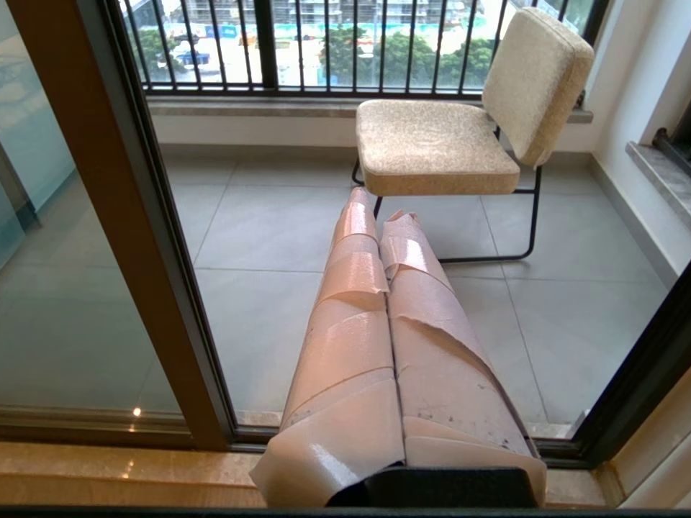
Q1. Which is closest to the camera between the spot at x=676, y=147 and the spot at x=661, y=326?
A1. The spot at x=661, y=326.

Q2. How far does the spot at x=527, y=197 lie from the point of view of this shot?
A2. 2.14 metres.

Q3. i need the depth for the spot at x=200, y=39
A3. 2.15 metres.

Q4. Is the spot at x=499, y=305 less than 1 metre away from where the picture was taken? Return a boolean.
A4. False

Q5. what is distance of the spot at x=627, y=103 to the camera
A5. 2.05 metres.

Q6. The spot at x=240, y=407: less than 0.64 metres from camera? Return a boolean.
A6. False

